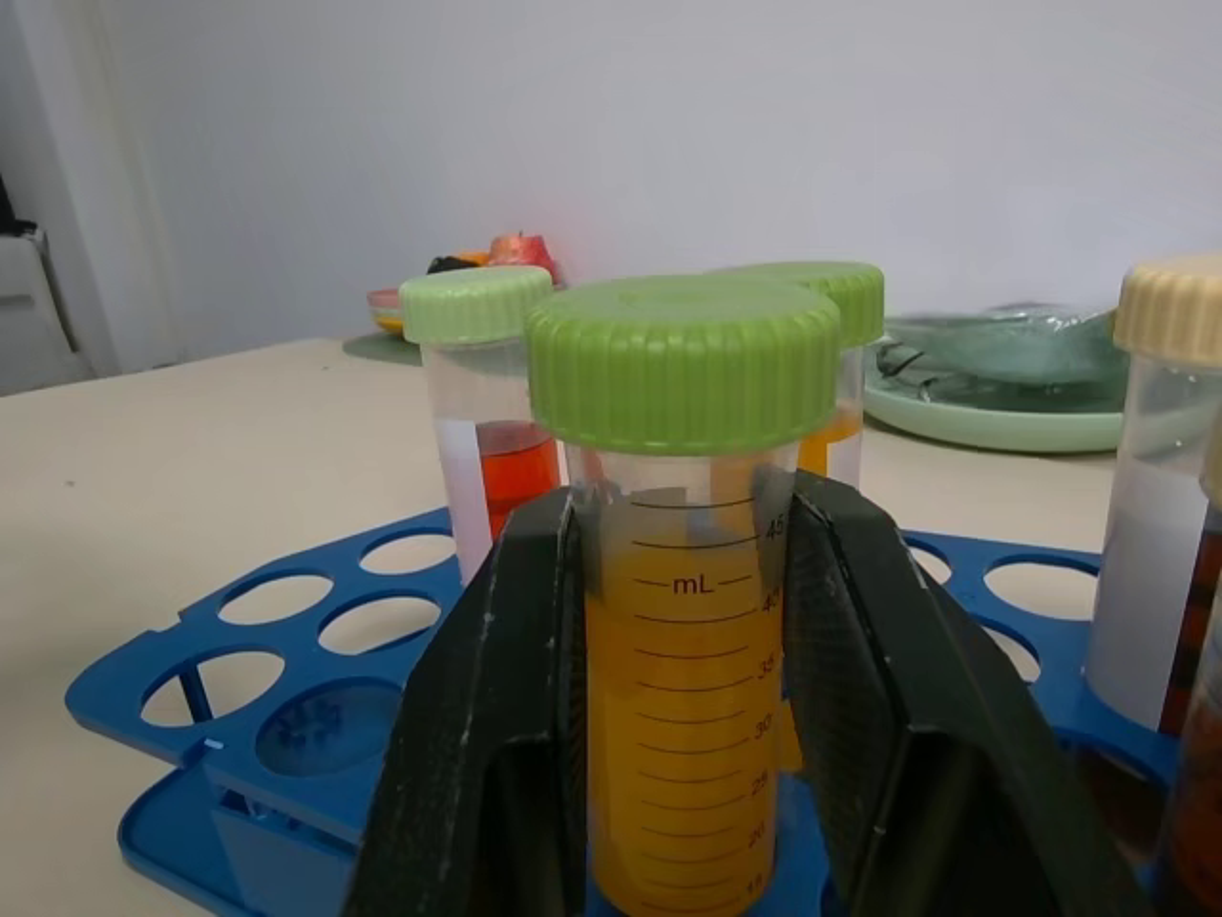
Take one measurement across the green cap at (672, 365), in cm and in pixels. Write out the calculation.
Physical size ≈ 3.2 cm
Edges: (529, 365), (837, 365)
Size in pixels = 837 - 529 = 308 px
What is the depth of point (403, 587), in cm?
19.3
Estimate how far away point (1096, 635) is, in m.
0.14
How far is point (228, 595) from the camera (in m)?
0.19
